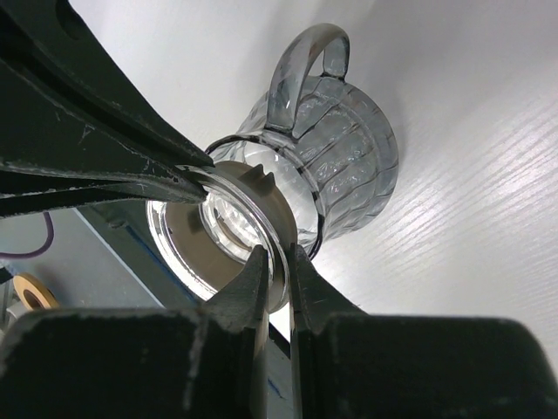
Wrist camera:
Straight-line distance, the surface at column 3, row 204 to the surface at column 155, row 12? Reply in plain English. The vector from the surface at column 3, row 204 to the surface at column 155, row 12 has a length of 21.0 cm.
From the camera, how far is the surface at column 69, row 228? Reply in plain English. Along the camera's viewing axis, the surface at column 69, row 228 is 47.8 cm out.
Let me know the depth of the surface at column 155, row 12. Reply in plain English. Seen from the camera, the surface at column 155, row 12 lies at a depth of 25.8 cm.
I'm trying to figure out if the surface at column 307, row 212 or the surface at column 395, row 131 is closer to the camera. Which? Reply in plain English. For the surface at column 307, row 212 versus the surface at column 395, row 131, closer to the camera is the surface at column 307, row 212.
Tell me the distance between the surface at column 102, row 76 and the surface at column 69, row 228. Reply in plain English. The surface at column 102, row 76 and the surface at column 69, row 228 are 47.0 cm apart.
